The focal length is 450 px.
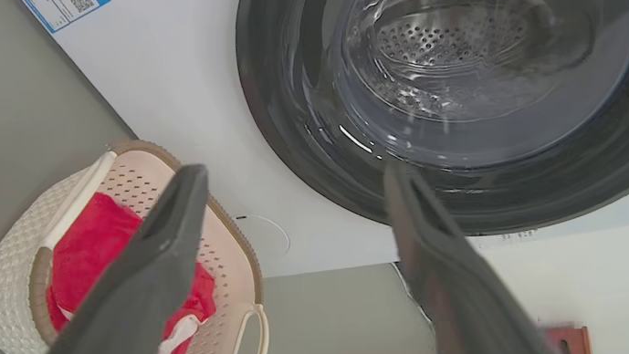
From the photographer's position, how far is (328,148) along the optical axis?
57.4 cm

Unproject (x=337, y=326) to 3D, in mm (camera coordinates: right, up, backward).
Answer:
(54, -354, -1096)

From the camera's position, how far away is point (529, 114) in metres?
0.53

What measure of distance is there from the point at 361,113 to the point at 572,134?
0.24m

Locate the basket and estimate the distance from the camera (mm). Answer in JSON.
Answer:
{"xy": [8, 294], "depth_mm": 383}

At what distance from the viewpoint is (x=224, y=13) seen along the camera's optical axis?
0.48m

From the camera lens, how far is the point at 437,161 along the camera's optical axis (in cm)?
59.3

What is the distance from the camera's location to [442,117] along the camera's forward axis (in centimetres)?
56.9

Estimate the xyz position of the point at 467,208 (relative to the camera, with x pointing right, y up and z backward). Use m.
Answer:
(0.203, -0.041, -0.605)

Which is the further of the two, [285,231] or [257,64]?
[285,231]

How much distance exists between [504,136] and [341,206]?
23.1 cm

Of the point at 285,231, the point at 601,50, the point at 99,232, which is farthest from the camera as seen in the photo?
the point at 285,231

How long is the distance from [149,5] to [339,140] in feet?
0.91

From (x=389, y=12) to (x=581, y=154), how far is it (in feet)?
0.91

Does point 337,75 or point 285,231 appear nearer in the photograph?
point 337,75

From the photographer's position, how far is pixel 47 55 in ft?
1.84

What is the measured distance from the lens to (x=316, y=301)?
1.04 meters

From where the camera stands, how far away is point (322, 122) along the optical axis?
1.810ft
